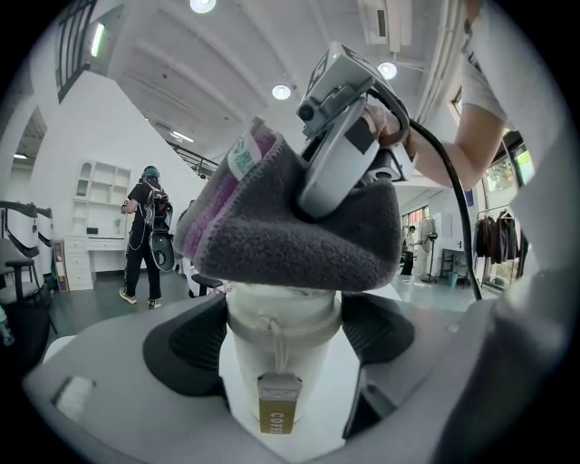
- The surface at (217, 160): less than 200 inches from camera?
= No
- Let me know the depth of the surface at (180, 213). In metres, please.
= 2.649
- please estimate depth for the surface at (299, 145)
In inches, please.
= 241.7
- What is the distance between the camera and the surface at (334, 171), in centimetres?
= 7.8
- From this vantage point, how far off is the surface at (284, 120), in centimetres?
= 491.4
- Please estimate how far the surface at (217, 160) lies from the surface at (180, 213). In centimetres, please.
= 625.7
